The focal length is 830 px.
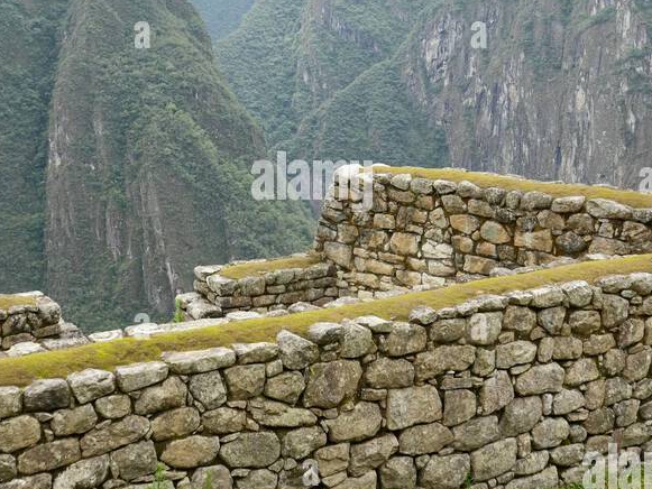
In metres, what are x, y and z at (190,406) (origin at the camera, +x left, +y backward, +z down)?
(0.75, -4.57, 0.90)

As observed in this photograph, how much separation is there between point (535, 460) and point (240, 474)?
2261 millimetres

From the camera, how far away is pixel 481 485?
5593 millimetres

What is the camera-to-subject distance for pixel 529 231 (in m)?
9.09

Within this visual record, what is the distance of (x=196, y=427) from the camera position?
4599mm

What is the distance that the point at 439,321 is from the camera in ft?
17.5

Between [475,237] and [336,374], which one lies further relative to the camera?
[475,237]

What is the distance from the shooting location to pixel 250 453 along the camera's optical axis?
477 cm

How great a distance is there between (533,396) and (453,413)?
0.72 metres

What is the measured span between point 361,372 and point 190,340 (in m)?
1.09

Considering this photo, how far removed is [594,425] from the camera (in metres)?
6.18

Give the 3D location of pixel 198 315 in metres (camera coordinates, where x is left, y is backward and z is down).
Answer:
(1.48, -9.53, 0.83)

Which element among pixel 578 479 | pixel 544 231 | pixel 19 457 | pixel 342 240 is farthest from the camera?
pixel 342 240

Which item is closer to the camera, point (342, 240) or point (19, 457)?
point (19, 457)

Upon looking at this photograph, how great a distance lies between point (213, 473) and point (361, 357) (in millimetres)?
1140

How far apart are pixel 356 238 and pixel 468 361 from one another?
204 inches

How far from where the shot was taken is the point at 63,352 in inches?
179

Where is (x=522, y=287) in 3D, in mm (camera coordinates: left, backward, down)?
(-1419, -6002, 314)

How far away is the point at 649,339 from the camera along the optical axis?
21.1ft

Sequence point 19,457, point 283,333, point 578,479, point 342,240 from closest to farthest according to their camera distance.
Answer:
point 19,457, point 283,333, point 578,479, point 342,240

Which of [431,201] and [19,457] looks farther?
[431,201]

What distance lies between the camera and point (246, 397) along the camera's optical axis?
15.5ft

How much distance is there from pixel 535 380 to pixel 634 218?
346 cm
